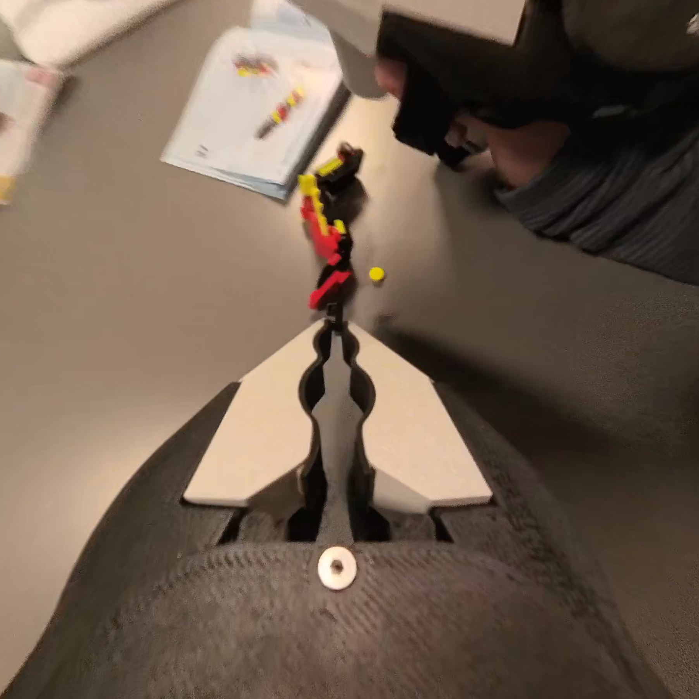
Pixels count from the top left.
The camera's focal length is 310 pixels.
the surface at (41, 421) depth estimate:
17.7cm
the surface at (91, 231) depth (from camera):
21.5cm
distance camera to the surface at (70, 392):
18.1cm
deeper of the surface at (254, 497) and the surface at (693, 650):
the surface at (693, 650)
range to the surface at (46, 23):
28.5cm
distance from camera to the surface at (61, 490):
16.4cm
